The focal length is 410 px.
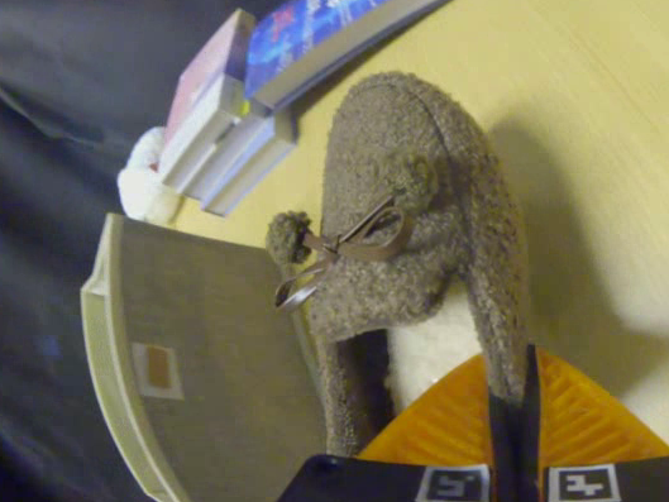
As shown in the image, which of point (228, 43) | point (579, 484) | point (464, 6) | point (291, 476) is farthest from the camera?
point (228, 43)

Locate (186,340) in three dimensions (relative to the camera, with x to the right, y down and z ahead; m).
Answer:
(-0.112, 0.072, 0.278)

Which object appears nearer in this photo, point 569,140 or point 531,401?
point 531,401

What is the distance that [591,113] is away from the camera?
20.6cm

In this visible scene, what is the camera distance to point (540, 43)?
24.0cm

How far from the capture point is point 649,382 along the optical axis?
16.5cm

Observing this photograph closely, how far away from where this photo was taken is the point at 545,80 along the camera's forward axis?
23.3 cm

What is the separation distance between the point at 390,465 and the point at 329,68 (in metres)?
0.396

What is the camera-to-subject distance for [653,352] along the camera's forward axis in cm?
16.5

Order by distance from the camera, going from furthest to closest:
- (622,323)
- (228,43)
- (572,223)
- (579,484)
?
(228,43) > (572,223) > (622,323) > (579,484)

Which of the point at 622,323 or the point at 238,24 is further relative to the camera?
the point at 238,24

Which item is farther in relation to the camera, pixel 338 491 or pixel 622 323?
pixel 622 323

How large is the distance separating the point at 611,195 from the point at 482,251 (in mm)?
131

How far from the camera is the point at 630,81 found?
0.186m

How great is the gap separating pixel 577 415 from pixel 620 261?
0.140m

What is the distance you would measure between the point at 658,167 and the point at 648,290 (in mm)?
82

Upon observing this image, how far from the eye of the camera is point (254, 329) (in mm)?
329

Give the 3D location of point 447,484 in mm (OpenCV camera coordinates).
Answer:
(16, 55, 71)

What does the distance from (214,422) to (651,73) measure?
1.268 ft

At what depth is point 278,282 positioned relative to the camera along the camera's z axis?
14.98 inches

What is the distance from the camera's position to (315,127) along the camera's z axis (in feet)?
1.378

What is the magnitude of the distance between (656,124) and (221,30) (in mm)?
581

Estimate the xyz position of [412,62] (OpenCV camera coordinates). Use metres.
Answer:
(0.058, -0.191, 0.333)
